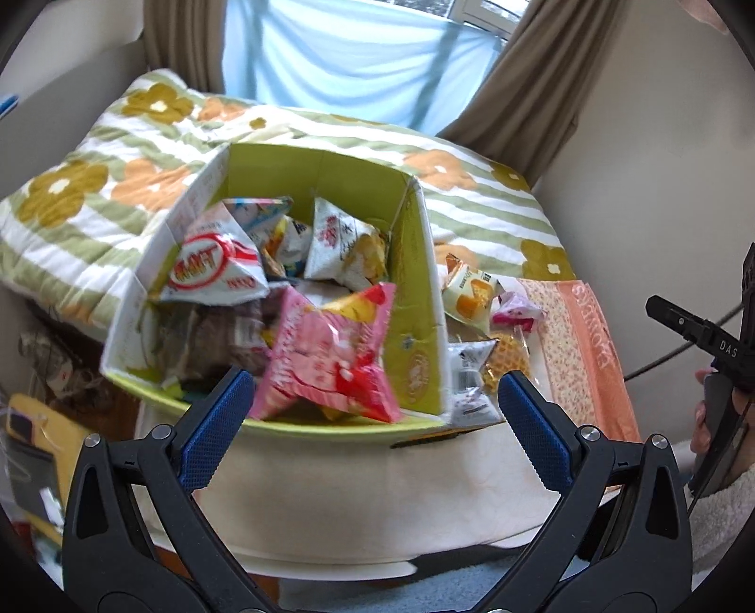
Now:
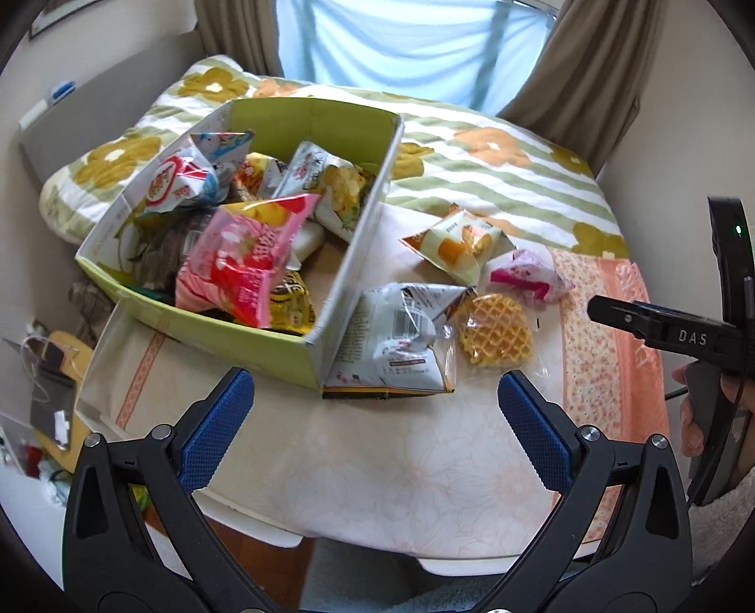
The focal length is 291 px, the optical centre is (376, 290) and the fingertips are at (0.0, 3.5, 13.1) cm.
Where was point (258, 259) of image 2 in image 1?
[362, 356]
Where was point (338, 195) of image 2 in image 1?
[370, 263]
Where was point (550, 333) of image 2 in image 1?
[535, 355]
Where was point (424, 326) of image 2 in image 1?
[478, 379]
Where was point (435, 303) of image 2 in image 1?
[479, 358]
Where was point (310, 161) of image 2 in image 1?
[339, 227]
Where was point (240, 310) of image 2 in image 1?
[376, 412]
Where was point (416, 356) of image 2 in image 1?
[480, 403]
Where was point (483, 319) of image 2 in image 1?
[495, 356]
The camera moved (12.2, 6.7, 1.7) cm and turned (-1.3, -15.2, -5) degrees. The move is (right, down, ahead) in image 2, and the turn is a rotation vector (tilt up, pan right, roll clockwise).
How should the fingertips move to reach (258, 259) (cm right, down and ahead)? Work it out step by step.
Same point in image 1: (362, 356)
Lens distortion: small
Without the rotation = (362, 356) rotated by (1.3, 15.2, 5) degrees = (434, 352)
Parallax in x = 434 - 258 = 176 px
Pixels from centre = 434 - 376 = 58 px
Depth = (focal length · move right - pixels from centre · move ahead) / parallax = (291 · 12.2 - 58 · 1.7) / 176 = (3550.2 - 98.6) / 176 = 3451.6 / 176 = 19.6 cm
Right of the camera ≈ -8.5 cm
Down from the camera ≈ -2.3 cm
Offset = (right, down, depth) - fingertips = (-8.5, -2.3, 19.6) - (0.0, 3.5, 13.1) = (-8.5, -5.8, 6.5) cm
Between the fingers? no
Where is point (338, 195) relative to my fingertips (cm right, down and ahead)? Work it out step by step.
Same point in image 1: (370, 263)
Lens distortion: small
Without the rotation = (370, 263) rotated by (1.3, 15.2, 5) degrees = (451, 258)
Parallax in x = 451 - 338 = 113 px
Pixels from centre = 451 - 376 = 75 px
Depth = (focal length · move right - pixels from centre · move ahead) / parallax = (291 · 12.2 - 75 · 1.7) / 113 = (3550.2 - 127.5) / 113 = 3422.7 / 113 = 30.3 cm
Right of the camera ≈ -4.1 cm
Down from the camera ≈ -10.3 cm
Offset = (right, down, depth) - fingertips = (-4.1, -10.3, 30.3) - (0.0, 3.5, 13.1) = (-4.1, -13.8, 17.2) cm
Between the fingers? no
